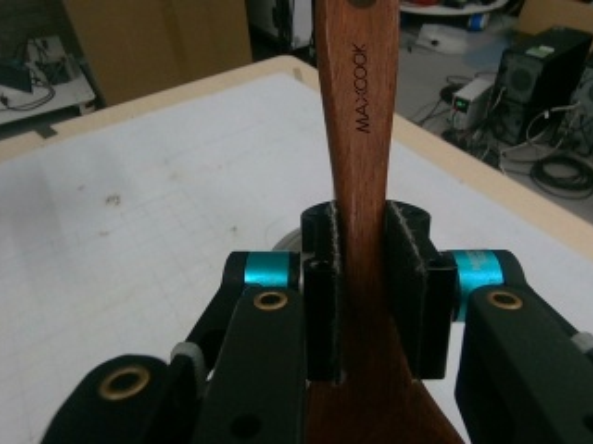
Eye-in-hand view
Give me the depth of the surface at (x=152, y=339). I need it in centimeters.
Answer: 33.0 centimeters
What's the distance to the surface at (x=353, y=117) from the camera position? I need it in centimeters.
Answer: 9.7 centimeters
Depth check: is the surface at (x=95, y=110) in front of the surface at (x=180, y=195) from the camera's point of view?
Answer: nope
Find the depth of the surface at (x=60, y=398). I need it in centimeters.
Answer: 30.2 centimeters
